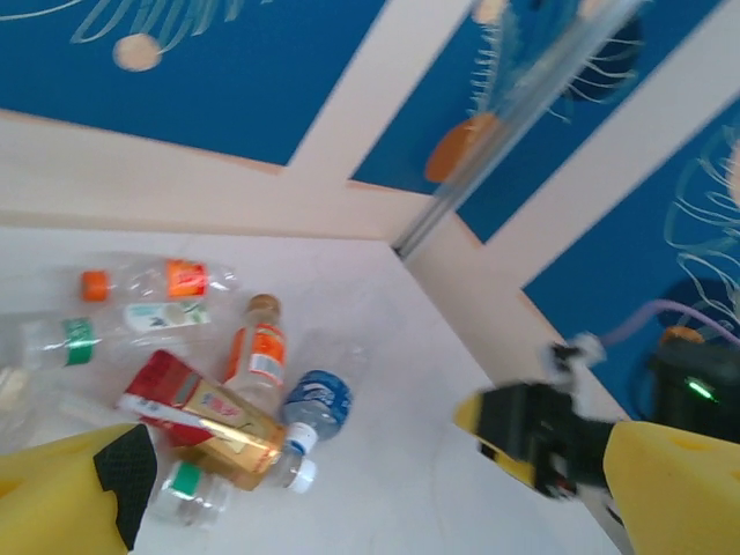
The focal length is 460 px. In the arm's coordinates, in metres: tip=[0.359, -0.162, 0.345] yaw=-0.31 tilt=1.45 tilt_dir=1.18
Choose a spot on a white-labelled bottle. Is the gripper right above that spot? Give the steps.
White-labelled bottle: pixel (256, 372)
Spot straight below the gripper: below the image
Error right in the image ≈ 0.038 m
Error up in the image ≈ 0.252 m
Image right, in the arm's axes = (cos(yaw), sin(yaw)) = (cos(-0.31), sin(-0.31)) = (0.952, -0.305)
Image up, in the arm's axes = (-sin(yaw), cos(yaw)) = (0.305, 0.952)
Move = error right × image right + error up × image up = 0.038 × (0.952, -0.305) + 0.252 × (0.305, 0.952) = (0.113, 0.228) m
Target = tip + move = (0.359, -0.162) + (0.113, 0.228) = (0.472, 0.066) m
Distance to move = √(0.113² + 0.228²) = 0.254 m
Lined up (within 0.02 m)? 0.254 ≥ 0.02, so no
